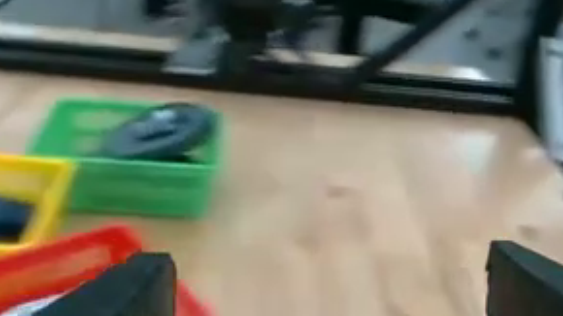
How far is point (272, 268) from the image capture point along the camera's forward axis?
1.565 ft

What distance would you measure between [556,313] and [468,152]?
62.3 cm

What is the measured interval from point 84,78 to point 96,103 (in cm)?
19.5

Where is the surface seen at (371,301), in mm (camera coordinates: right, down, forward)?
(65, 104, 455)

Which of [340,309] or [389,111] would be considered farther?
[389,111]

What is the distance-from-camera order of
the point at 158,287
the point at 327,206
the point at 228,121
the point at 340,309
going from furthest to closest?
the point at 228,121
the point at 327,206
the point at 340,309
the point at 158,287

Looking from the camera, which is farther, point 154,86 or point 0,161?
point 154,86

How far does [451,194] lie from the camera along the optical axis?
60.0 cm

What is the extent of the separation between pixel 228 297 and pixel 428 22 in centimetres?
44.6

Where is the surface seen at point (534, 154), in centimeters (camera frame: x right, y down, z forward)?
(28.2, -0.4, 70.3)

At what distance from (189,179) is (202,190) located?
16mm

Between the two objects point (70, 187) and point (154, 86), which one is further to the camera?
point (154, 86)

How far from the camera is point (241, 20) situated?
29.42 inches

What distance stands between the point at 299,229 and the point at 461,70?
454 millimetres

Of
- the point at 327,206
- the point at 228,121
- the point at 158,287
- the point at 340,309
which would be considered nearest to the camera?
the point at 158,287

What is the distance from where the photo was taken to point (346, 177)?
61.0cm

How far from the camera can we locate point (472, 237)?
541mm

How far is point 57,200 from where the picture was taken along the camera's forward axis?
1.466 feet

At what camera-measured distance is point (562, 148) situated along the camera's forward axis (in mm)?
700

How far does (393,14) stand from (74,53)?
1.895 feet

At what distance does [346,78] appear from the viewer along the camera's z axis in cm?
77.3

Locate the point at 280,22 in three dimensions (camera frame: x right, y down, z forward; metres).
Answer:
(-0.001, -0.163, 0.754)

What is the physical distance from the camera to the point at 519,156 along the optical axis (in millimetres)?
694
